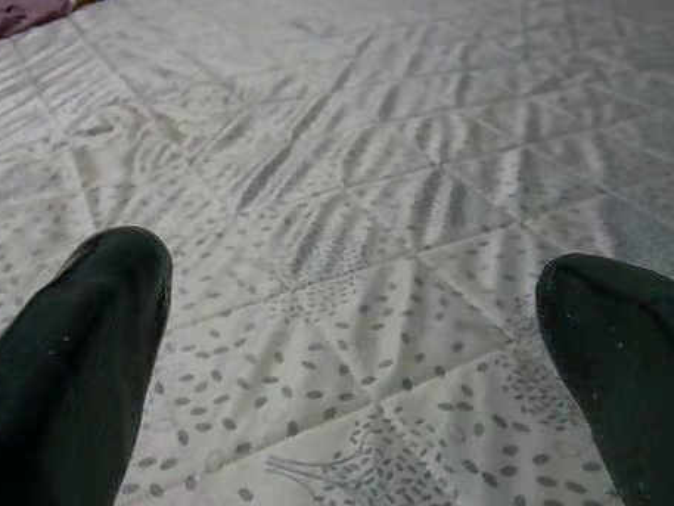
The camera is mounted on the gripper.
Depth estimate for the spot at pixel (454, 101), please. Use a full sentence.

The distance from the camera to the spot at pixel (454, 101) is 0.656 meters.

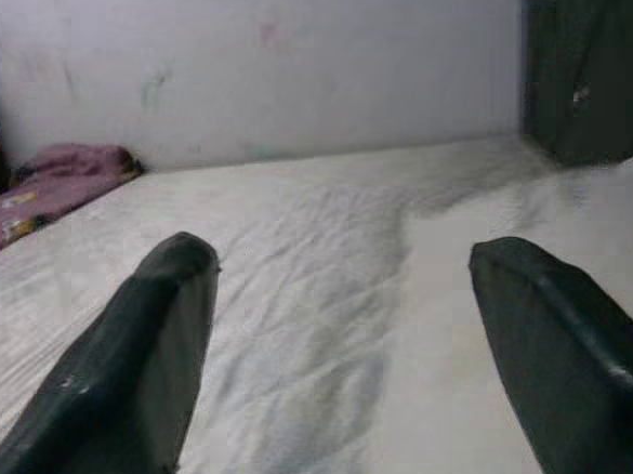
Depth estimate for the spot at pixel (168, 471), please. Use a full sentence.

The distance from the camera to the spot at pixel (168, 471) is 0.073 meters.

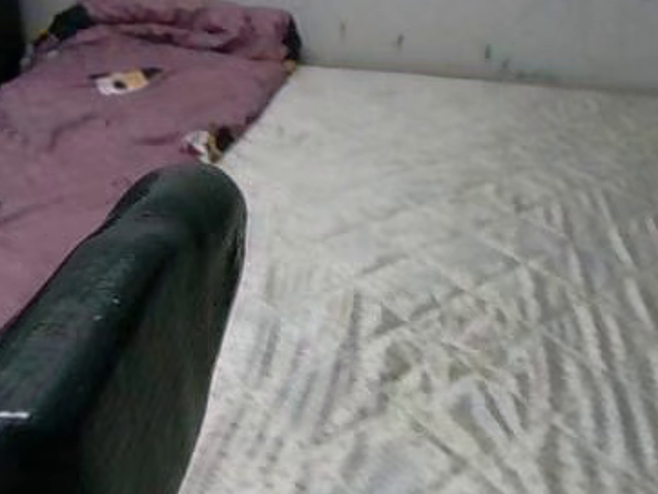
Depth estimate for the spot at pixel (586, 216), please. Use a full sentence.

The distance from the camera to the spot at pixel (586, 216) is 1.003 meters.

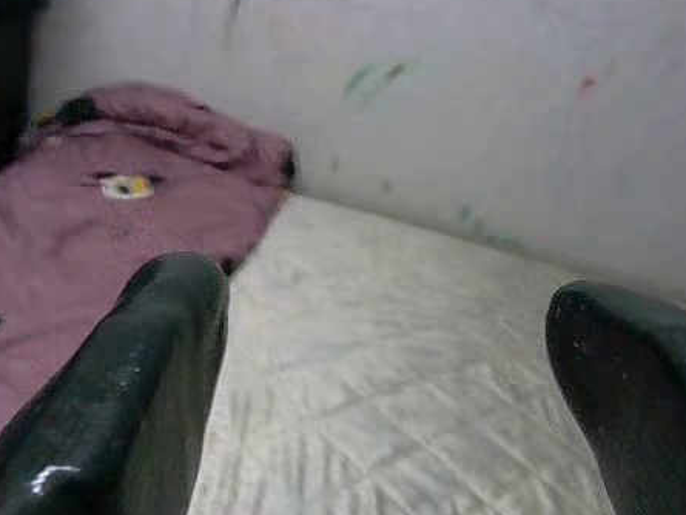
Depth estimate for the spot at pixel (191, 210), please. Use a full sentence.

The distance from the camera to the spot at pixel (191, 210) is 1.080 meters.

